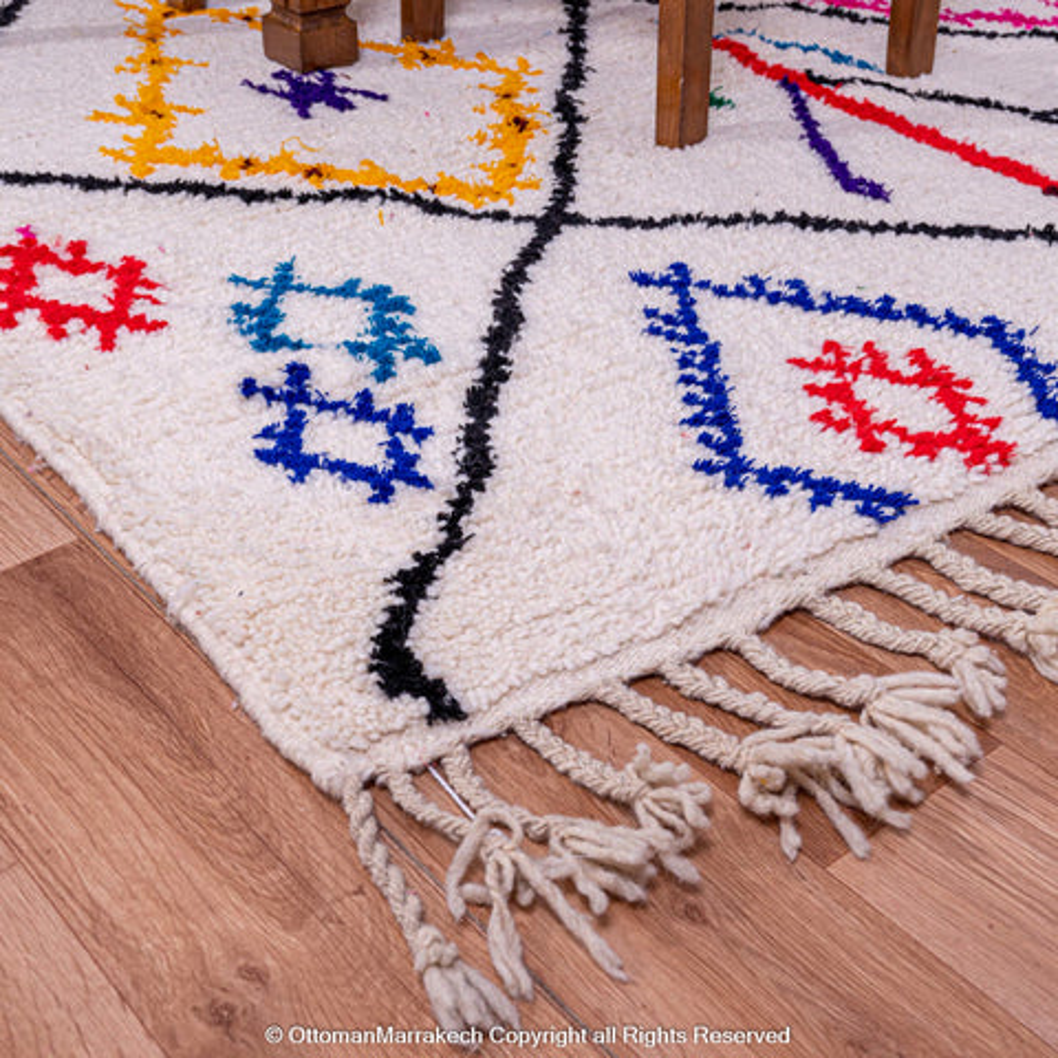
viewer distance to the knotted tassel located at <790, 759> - 88.9 centimeters
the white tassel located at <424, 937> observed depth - 83.0 centimeters
